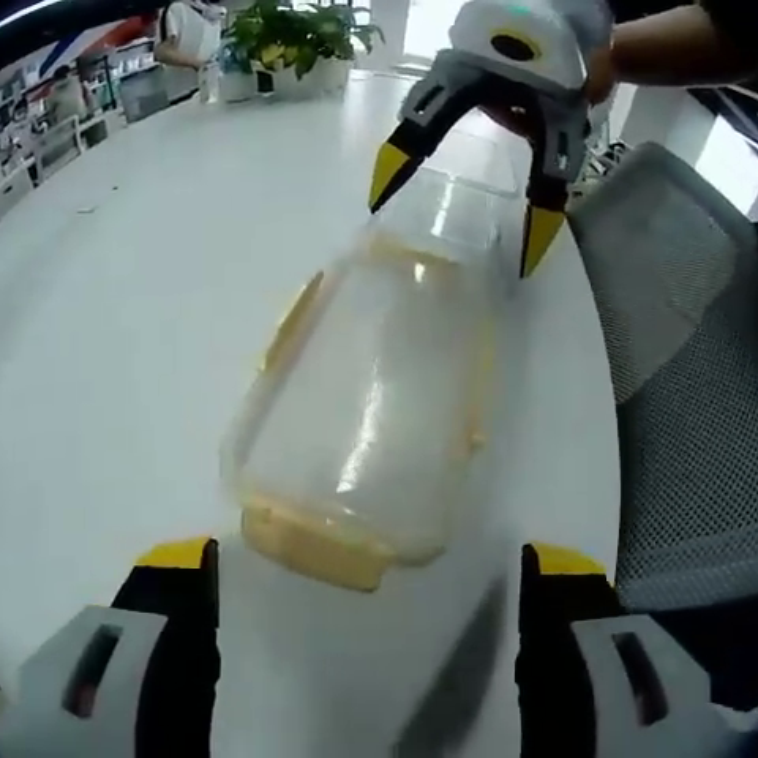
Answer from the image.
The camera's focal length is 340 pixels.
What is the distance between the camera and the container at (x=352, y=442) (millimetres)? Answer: 157
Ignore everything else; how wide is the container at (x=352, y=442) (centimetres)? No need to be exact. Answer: 12
